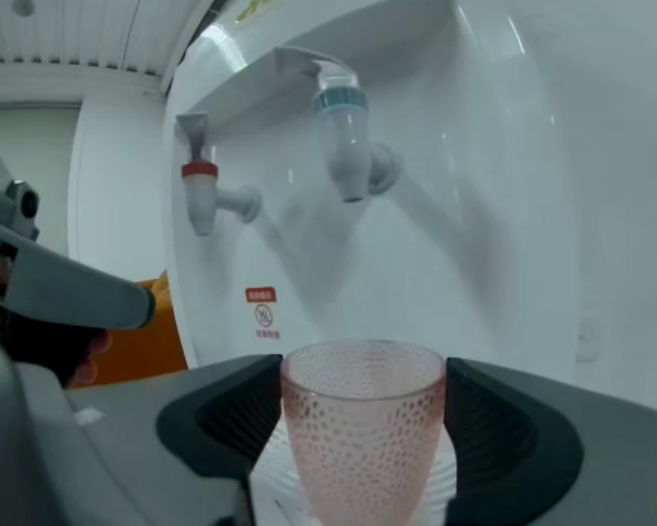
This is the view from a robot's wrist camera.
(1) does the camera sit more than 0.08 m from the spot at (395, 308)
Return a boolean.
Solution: true
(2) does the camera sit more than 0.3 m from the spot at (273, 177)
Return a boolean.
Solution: false
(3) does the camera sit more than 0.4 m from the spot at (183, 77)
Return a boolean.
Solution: false
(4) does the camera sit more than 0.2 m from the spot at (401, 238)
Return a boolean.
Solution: false
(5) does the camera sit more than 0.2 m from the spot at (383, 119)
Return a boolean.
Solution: false
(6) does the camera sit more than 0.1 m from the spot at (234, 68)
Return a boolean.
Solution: true
